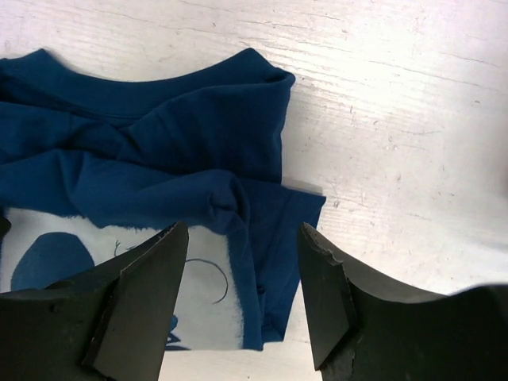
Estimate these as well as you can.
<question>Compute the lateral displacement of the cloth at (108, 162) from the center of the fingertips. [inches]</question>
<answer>3.6 inches to the left</answer>
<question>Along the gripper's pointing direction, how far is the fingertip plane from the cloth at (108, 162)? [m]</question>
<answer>0.066 metres</answer>
